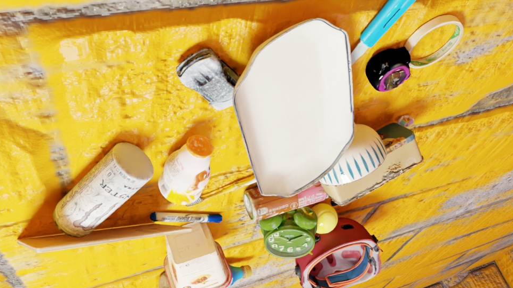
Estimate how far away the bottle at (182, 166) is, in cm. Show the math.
Edges: (200, 135), (175, 203)
True size ≈ 9.8 cm
Apparent size = √((200 - 175)² + (203 - 135)²) = 72 px
Focal length ≈ 490 px
Depth = focal length · true size / apparent size = 490 · 9.8 / 72 = 66.7 cm
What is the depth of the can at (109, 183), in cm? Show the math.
Edges: (62, 231), (143, 151)
True size ≈ 14.6 cm
Apparent size = √((143 - 62)² + (231 - 151)²) = 114 px
Depth = focal length · true size / apparent size = 490 · 14.6 / 114 = 62.8 cm
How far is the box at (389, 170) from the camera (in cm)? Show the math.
Edges: (324, 191), (414, 135)
True size ≈ 17.8 cm
Apparent size = √((414 - 324)² + (191 - 135)²) = 106 px
Depth = focal length · true size / apparent size = 490 · 17.8 / 106 = 82.3 cm
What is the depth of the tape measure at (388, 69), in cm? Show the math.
Edges: (365, 69), (409, 69)
True size ≈ 6.0 cm
Apparent size = 409 - 365 = 44 px
Depth = focal length · true size / apparent size = 490 · 6.0 / 44 = 66.8 cm
